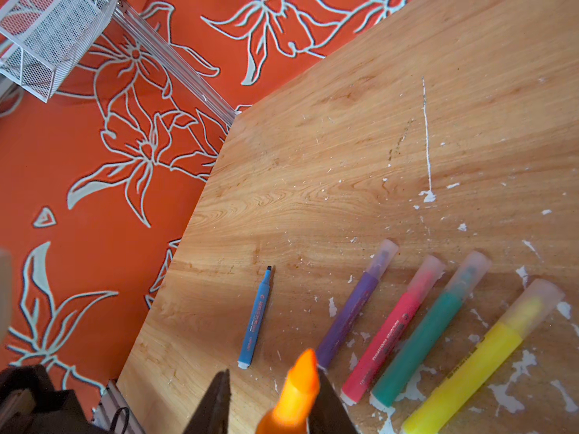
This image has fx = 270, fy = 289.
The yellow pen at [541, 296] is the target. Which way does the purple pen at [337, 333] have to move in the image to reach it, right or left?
right
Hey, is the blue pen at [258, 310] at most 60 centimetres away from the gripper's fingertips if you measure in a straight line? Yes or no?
yes
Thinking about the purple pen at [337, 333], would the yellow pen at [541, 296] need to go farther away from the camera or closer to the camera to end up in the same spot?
farther
